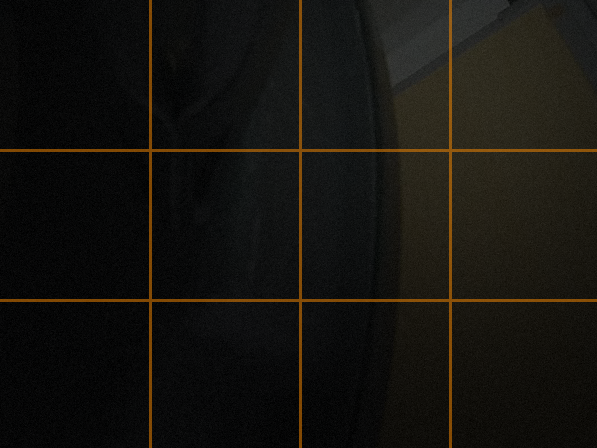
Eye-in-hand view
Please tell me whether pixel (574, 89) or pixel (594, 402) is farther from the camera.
pixel (574, 89)
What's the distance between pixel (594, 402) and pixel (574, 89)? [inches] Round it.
15
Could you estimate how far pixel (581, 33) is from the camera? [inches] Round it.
31
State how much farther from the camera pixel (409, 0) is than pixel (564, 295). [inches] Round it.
5
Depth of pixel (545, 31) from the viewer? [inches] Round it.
32
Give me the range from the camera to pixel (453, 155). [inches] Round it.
34
